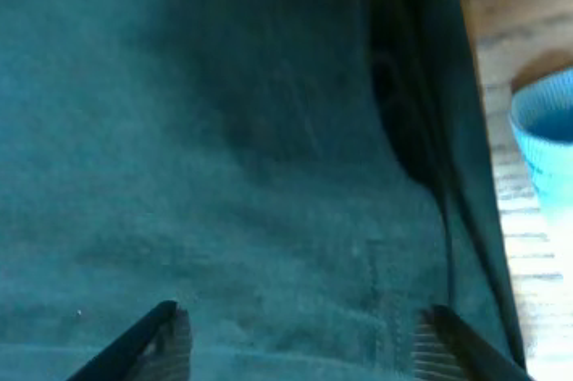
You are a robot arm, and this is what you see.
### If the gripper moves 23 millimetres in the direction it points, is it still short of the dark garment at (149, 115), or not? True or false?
true

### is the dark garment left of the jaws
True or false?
true

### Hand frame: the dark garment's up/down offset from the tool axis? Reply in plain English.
The dark garment is 24 millimetres up.

